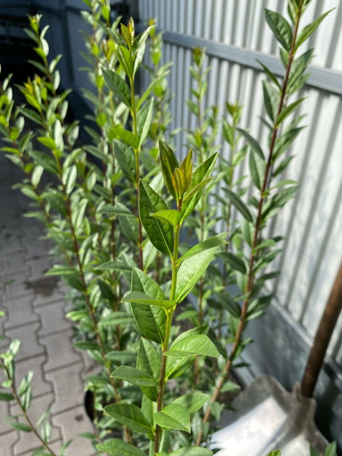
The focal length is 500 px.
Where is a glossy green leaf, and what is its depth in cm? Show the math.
Pixel: (151, 223)
Endpoints: (141, 180), (166, 253)
Span in pixels = √((166 − 141)² + (253 − 180)²) = 77 px
Real span ≈ 6.2 cm
Depth = focal length × real span / span in pixels = 500 × 6.2 / 77 = 40.3 cm
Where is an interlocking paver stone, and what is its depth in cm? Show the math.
Pixel: (67, 386)
Endpoints: (64, 410), (69, 365)
Span in pixels = √((69 − 64)² + (410 − 365)²) = 45 px
Real span ≈ 10.3 cm
Depth = focal length × real span / span in pixels = 500 × 10.3 / 45 = 114.4 cm
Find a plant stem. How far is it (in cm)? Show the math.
Pixel: (255, 240)
Endpoints: (199, 443), (302, 1)
Span in pixels = √((302 − 199)² + (443 − 1)²) = 454 px
Real span ≈ 59.5 cm
Depth = focal length × real span / span in pixels = 500 × 59.5 / 454 = 65.5 cm
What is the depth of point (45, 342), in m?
1.259
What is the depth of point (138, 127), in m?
0.505
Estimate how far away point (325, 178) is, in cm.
80.7
